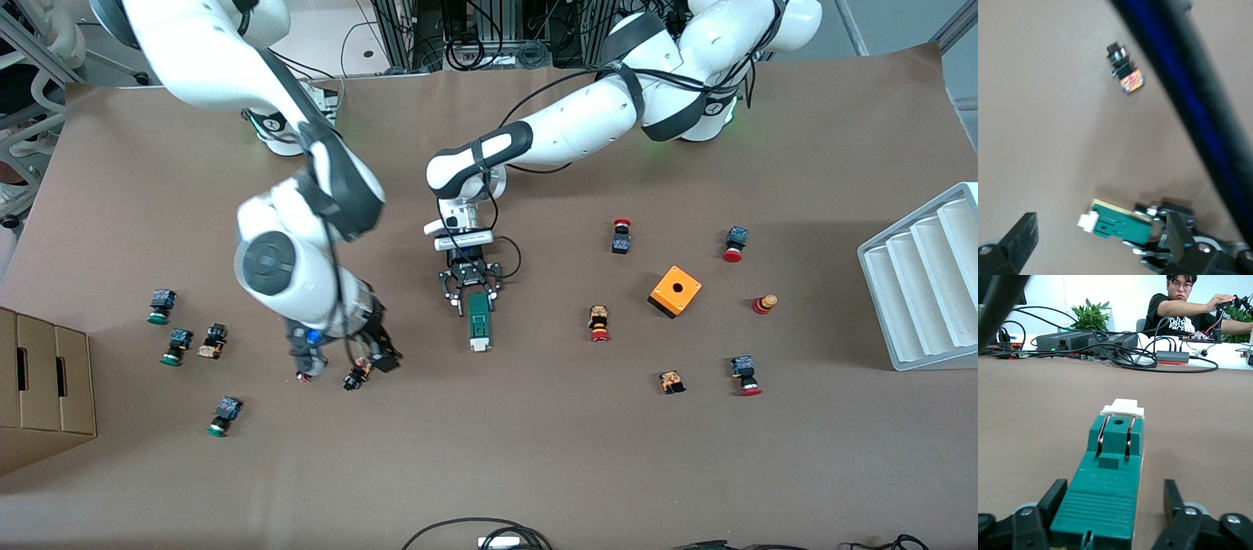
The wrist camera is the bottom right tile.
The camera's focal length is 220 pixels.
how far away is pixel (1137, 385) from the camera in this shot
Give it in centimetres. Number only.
43.2
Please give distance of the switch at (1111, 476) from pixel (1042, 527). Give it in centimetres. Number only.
6.1
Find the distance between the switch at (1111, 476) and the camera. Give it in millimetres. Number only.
151
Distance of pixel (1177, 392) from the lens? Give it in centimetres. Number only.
39.9
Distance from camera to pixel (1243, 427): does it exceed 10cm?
yep
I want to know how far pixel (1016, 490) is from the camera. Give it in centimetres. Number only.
18.6
